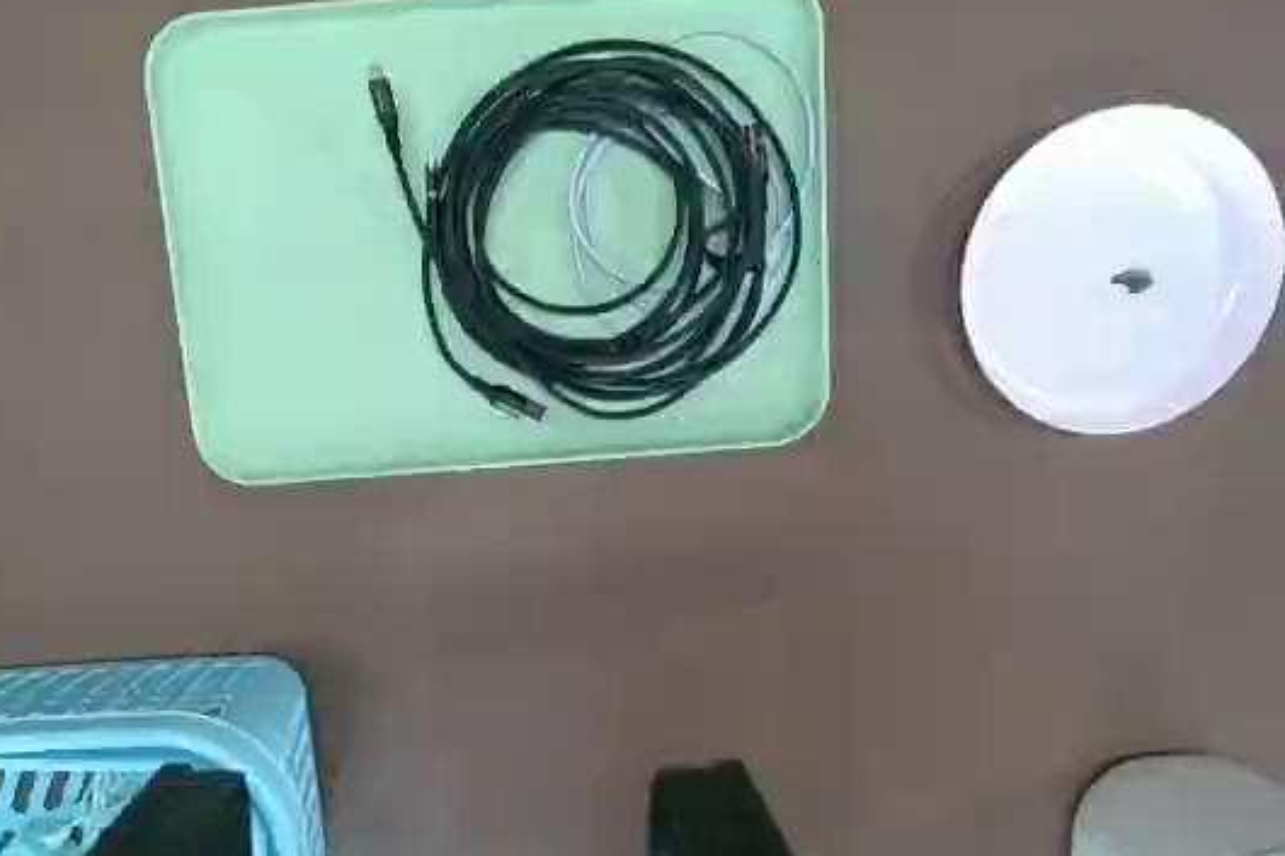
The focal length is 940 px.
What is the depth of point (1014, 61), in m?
0.527
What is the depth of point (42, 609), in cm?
58.8
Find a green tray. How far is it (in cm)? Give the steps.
Location: (270, 258)
Endpoints: (168, 253), (826, 202)
Span in the image = √((826 - 168)² + (253 - 202)²) = 660 px
True span ≈ 38.2 cm
Depth = focal length × true span / span in the image = 940 × 38.2 / 660 = 54.4 cm
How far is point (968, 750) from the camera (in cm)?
60.8
